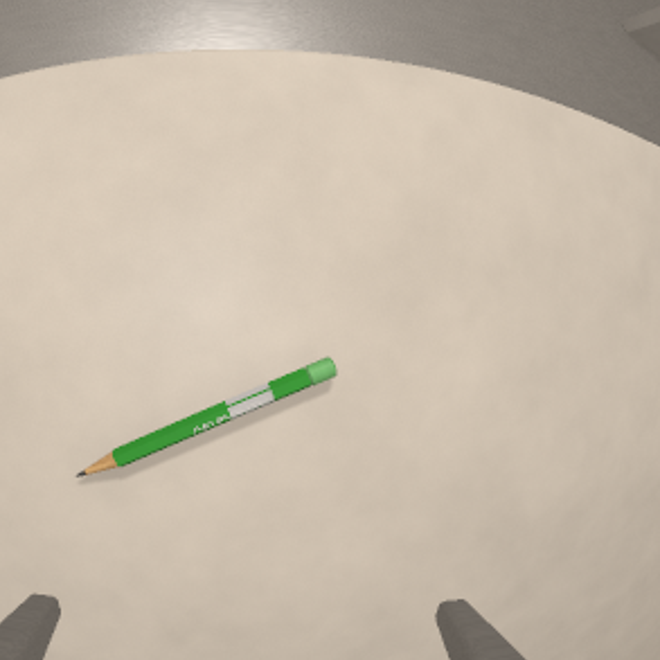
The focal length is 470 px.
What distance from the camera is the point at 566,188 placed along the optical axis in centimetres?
21.9

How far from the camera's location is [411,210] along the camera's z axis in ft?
0.647

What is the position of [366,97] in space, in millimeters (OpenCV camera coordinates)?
(19, -100, 185)

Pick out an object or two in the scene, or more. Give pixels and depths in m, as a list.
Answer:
- pencil (215, 415): 0.178 m

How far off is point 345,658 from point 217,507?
0.136m

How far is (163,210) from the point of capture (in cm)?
16.9

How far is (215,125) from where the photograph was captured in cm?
17.0

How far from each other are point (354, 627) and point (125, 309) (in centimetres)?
20.8

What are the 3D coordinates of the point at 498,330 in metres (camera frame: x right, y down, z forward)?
(0.082, -0.003, 0.218)

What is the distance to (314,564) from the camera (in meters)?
0.210

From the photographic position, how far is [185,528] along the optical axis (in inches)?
7.45

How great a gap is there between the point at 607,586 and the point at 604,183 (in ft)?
0.949

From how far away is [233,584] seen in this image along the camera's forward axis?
200 millimetres

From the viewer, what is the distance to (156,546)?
18.6 centimetres
